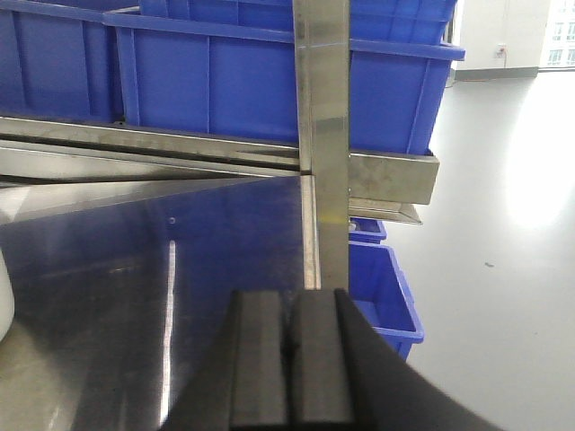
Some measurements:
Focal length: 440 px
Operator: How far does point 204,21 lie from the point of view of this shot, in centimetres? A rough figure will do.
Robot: 55 centimetres.
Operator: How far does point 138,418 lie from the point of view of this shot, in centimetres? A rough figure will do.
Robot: 26 centimetres.
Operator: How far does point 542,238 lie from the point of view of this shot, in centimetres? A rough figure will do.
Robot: 207 centimetres.
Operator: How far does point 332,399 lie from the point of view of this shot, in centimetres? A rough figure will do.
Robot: 8 centimetres.
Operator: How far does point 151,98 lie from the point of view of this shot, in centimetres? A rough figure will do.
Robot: 61 centimetres.
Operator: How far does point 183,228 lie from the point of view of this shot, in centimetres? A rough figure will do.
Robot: 47 centimetres.
